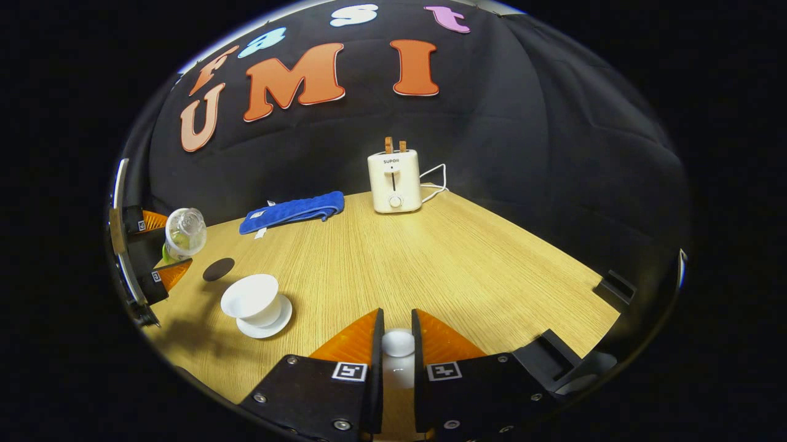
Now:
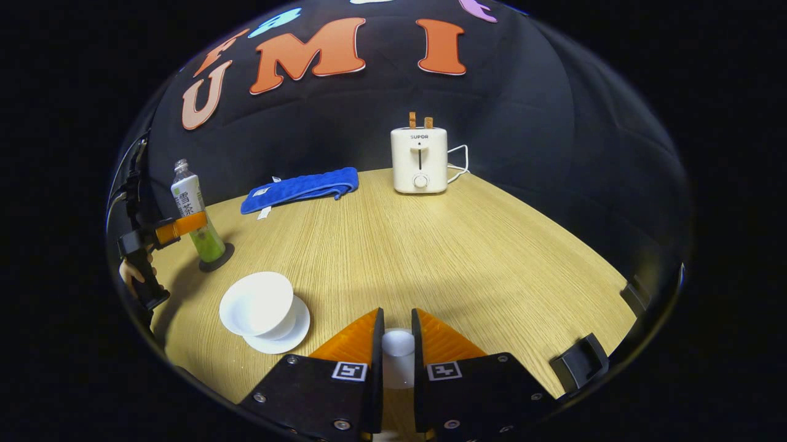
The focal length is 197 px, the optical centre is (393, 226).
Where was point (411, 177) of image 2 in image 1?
[387, 198]
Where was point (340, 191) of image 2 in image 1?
[326, 214]
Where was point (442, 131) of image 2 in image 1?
[414, 154]
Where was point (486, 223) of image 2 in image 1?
[453, 235]
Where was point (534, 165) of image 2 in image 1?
[511, 176]
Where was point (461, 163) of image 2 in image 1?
[440, 182]
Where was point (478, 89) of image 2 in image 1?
[453, 108]
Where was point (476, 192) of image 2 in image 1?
[450, 208]
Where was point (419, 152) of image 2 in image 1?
[392, 175]
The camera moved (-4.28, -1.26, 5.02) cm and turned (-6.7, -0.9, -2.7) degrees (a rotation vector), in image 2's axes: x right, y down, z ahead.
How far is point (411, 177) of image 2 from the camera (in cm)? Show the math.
Match in image 1: (387, 198)
Lens distortion: too large to triangulate
Depth: about 43.8 cm
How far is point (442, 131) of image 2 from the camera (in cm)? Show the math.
Match in image 1: (414, 154)
Lens distortion: too large to triangulate
Depth: about 38.1 cm
